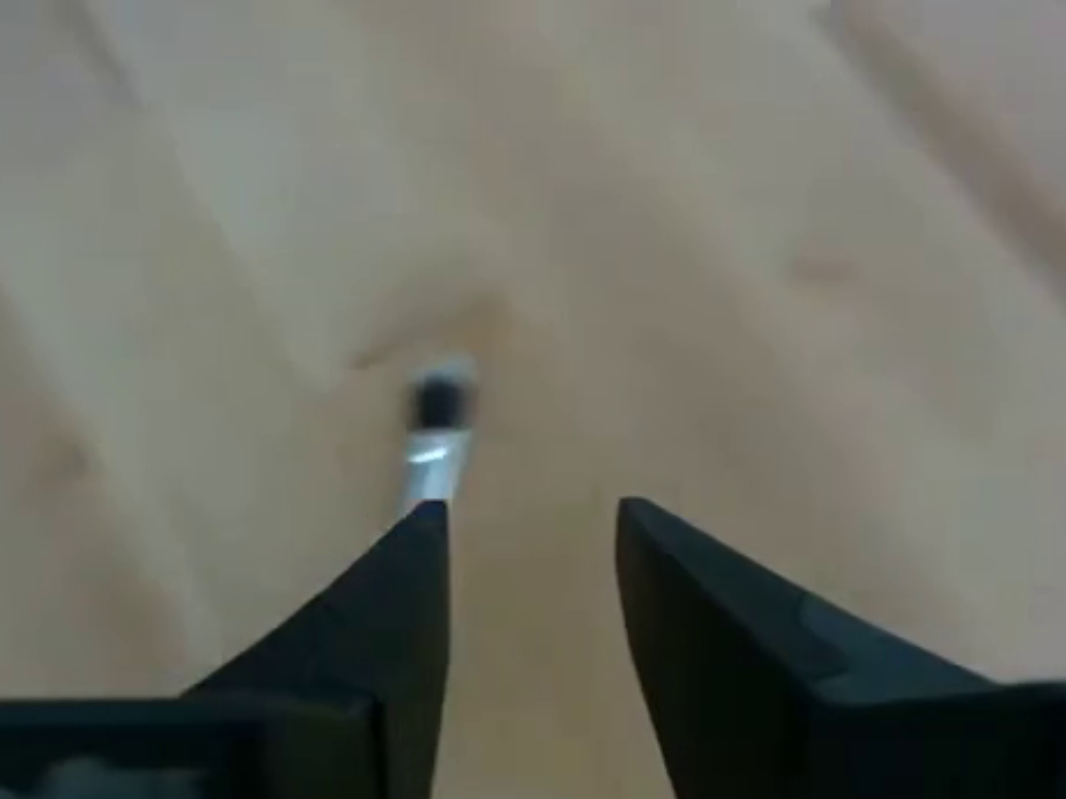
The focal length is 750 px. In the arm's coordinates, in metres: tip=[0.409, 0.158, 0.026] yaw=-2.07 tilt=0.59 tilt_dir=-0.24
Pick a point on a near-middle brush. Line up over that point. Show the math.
Near-middle brush: pixel (434, 432)
Where the gripper would land: (562, 543)
Gap right in the picture ≈ -0.024 m
Gap up in the picture ≈ 0.022 m
Picture right, in the arm's axes = (cos(yaw), sin(yaw)) = (cos(-2.07), sin(-2.07)) = (-0.479, -0.878)
Picture up, in the arm's axes = (-sin(yaw), cos(yaw)) = (0.878, -0.479)
Move = gap right × picture right + gap up × picture up = -0.024 × (-0.479, -0.878) + 0.022 × (0.878, -0.479) = (0.031, 0.011) m
Target = tip + move = (0.409, 0.158) + (0.031, 0.011) = (0.440, 0.169) m
Distance to move = √(0.031² + 0.011²) = 0.033 m
Already lined up (within 0.02 m)? 0.033 ≥ 0.02, so no
